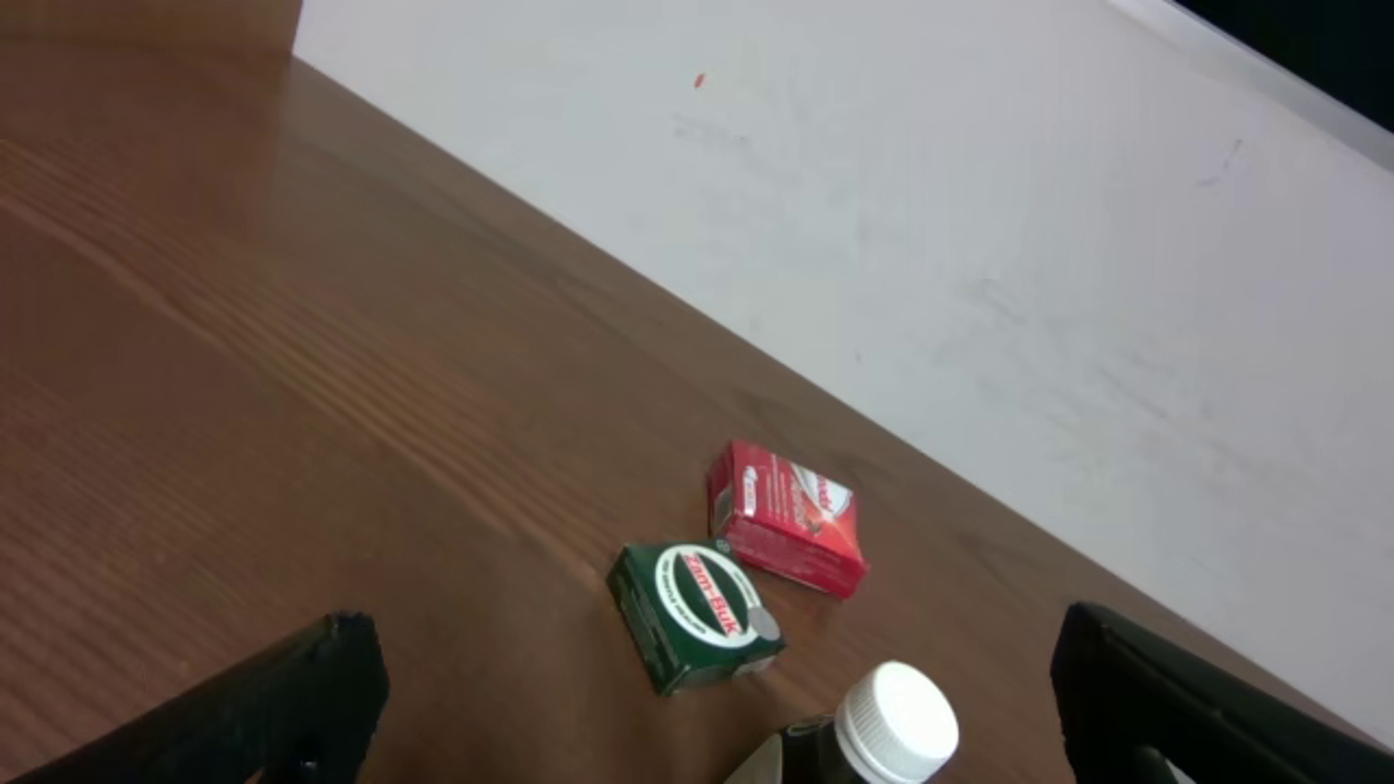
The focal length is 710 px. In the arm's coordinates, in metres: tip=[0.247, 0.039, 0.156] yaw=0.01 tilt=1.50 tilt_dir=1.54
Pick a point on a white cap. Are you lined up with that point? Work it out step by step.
White cap: at (898, 726)
Spot straight below the gripper: below the image
Offset right in the image ≈ 0.095 m
Offset up in the image ≈ 0.053 m
Image right, in the arm's axes = (cos(yaw), sin(yaw)) = (cos(0.01), sin(0.01)) = (1.000, 0.010)
Image up, in the arm's axes = (-sin(yaw), cos(yaw)) = (-0.010, 1.000)
Move = offset right * image right + offset up * image up = 0.095 * (1.000, 0.010) + 0.053 * (-0.010, 1.000) = (0.094, 0.054) m
Goal = tip + move = (0.247, 0.039) + (0.094, 0.054) = (0.341, 0.093) m
Distance to move = sqrt(0.094^2 + 0.054^2) = 0.108 m
Lined up (within 0.02 m)? 0.108 >= 0.02, so no
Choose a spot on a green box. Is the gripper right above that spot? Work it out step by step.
Green box: at (704, 630)
Spot straight below the gripper: below the image
Offset right in the image ≈ 0.079 m
Offset up in the image ≈ 0.141 m
Image right, in the arm's axes = (cos(yaw), sin(yaw)) = (cos(0.01), sin(0.01)) = (1.000, 0.010)
Image up, in the arm's axes = (-sin(yaw), cos(yaw)) = (-0.010, 1.000)
Move = offset right * image right + offset up * image up = 0.079 * (1.000, 0.010) + 0.141 * (-0.010, 1.000) = (0.078, 0.142) m
Goal = tip + move = (0.247, 0.039) + (0.078, 0.142) = (0.325, 0.181) m
Distance to move = sqrt(0.078^2 + 0.142^2) = 0.162 m
Lined up (within 0.02 m)? 0.162 >= 0.02, so no
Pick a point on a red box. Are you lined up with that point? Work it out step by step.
Red box: at (780, 510)
Spot straight below the gripper: below the image
Offset right in the image ≈ 0.120 m
Offset up in the image ≈ 0.232 m
Image right, in the arm's axes = (cos(yaw), sin(yaw)) = (cos(0.01), sin(0.01)) = (1.000, 0.010)
Image up, in the arm's axes = (-sin(yaw), cos(yaw)) = (-0.010, 1.000)
Move = offset right * image right + offset up * image up = 0.120 * (1.000, 0.010) + 0.232 * (-0.010, 1.000) = (0.118, 0.233) m
Goal = tip + move = (0.247, 0.039) + (0.118, 0.233) = (0.365, 0.272) m
Distance to move = sqrt(0.118^2 + 0.233^2) = 0.261 m
Lined up (within 0.02 m)? 0.261 >= 0.02, so no
